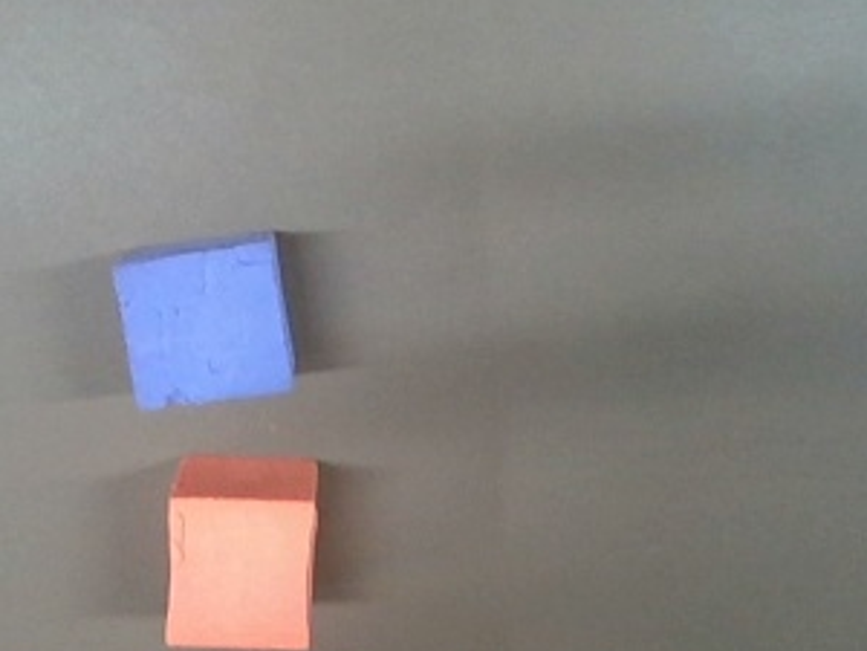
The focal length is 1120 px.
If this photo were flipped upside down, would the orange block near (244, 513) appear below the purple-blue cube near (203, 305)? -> no
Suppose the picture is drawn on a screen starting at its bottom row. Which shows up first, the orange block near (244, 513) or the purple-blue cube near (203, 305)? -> the orange block
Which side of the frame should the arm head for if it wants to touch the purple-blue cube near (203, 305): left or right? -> left
